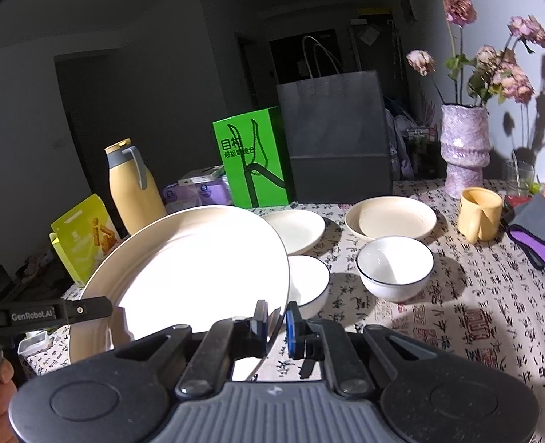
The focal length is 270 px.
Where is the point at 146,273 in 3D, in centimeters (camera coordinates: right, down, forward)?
(-11.3, 4.5, 22.1)

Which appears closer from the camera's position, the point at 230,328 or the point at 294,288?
the point at 230,328

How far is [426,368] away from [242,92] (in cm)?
377.7

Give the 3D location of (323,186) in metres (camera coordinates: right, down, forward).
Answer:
(0.137, -0.094, 0.714)

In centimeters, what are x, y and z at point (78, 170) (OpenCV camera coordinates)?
(-219.9, -62.8, 246.0)

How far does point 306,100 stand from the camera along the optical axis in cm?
63.2

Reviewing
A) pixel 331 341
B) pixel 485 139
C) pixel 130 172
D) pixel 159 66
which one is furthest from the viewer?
pixel 159 66

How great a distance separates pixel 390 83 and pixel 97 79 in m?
3.90

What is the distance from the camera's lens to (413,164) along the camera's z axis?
1.94 meters

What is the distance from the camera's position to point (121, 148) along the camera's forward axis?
2.227ft

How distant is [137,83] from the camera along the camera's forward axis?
2.88 meters

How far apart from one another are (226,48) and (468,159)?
130.81 inches

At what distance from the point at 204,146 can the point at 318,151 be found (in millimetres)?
2785

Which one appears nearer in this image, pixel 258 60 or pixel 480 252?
pixel 480 252

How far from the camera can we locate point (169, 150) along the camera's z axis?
3.30m

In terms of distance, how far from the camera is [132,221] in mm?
743

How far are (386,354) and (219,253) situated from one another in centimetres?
16.7

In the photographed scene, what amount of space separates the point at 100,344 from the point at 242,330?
0.17m

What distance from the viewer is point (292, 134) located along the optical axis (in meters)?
0.69

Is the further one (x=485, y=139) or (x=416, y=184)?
(x=416, y=184)

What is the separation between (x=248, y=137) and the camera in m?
0.73

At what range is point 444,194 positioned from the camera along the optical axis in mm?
640

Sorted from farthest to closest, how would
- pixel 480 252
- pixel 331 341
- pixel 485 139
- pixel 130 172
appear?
pixel 130 172 > pixel 485 139 > pixel 480 252 > pixel 331 341
